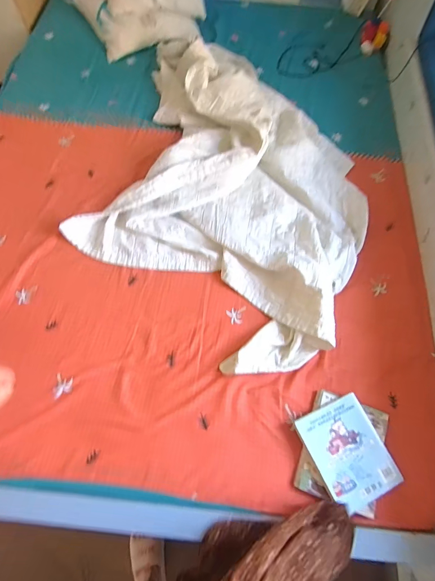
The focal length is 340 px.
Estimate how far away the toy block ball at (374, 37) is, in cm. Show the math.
Endpoints: (369, 19), (369, 55)
Real size ≈ 15.1 cm
Apparent size = 55 - 19 = 36 px
Distance = focal length * real size / apparent size = 340 * 15.1 / 36 = 142.6 cm
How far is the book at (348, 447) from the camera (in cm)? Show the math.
Endpoints: (350, 392), (350, 515)
Real size ≈ 28.6 cm
Apparent size = 515 - 392 = 123 px
Distance = focal length * real size / apparent size = 340 * 28.6 / 123 = 79.1 cm
